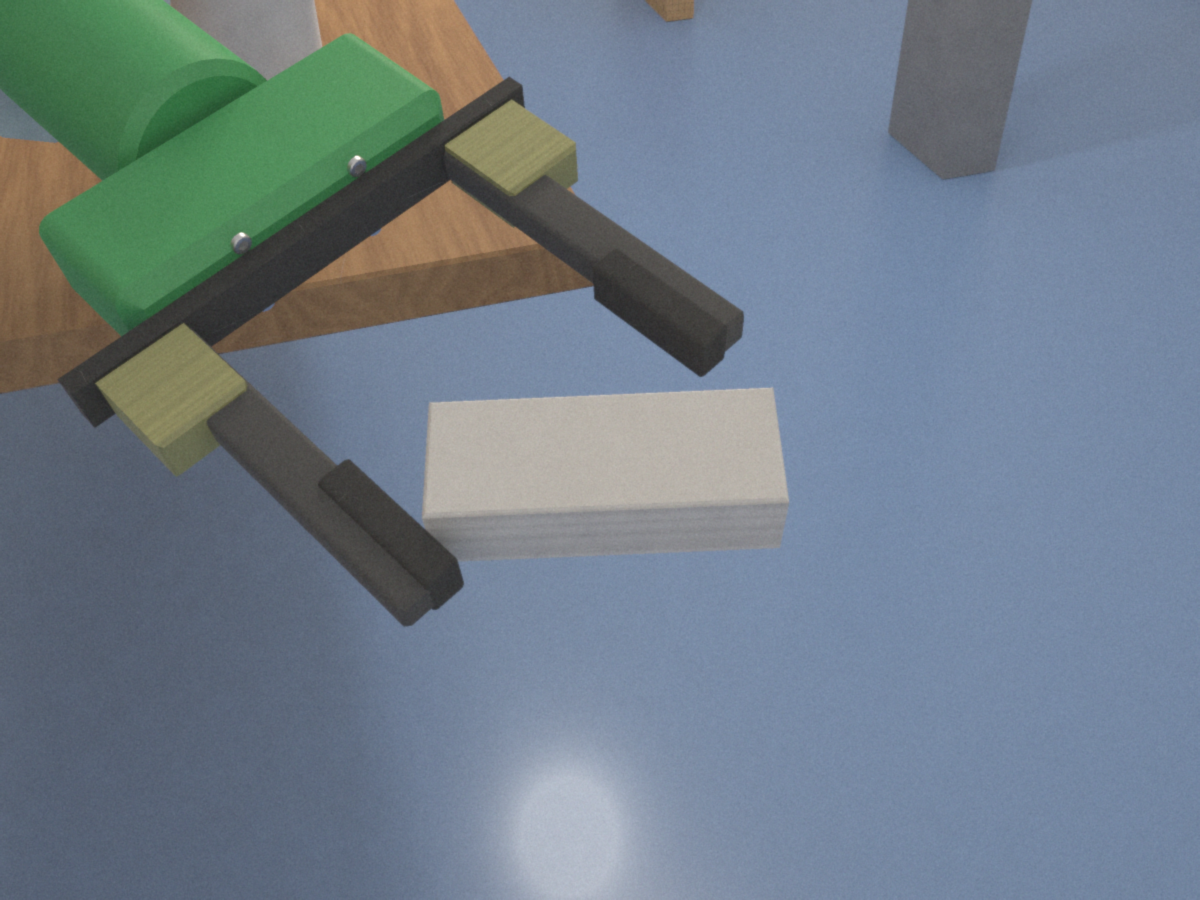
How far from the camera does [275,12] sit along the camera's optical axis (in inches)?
22.45

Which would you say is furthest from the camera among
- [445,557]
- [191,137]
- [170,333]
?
[191,137]

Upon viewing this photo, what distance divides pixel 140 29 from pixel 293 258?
7.4 cm

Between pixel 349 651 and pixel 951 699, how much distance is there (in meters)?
0.674

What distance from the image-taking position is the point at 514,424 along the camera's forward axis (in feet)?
0.771

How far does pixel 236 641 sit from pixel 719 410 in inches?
47.64

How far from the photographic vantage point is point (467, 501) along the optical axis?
225 millimetres

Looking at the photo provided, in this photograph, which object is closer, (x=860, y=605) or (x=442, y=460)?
(x=442, y=460)

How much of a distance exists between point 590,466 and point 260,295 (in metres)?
0.097

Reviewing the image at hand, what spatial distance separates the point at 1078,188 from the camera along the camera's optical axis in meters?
2.138

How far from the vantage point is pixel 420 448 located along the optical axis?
159.7 cm

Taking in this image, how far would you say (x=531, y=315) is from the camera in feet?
6.054

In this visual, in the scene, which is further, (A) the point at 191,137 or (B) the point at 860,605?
(B) the point at 860,605

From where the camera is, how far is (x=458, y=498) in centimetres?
22.6

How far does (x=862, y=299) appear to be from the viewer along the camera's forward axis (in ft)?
6.118

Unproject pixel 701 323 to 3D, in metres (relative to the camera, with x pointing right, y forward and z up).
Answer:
(0.022, 0.253, 0.028)

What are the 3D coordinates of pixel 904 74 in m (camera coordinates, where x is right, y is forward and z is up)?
(0.585, 2.218, 0.721)
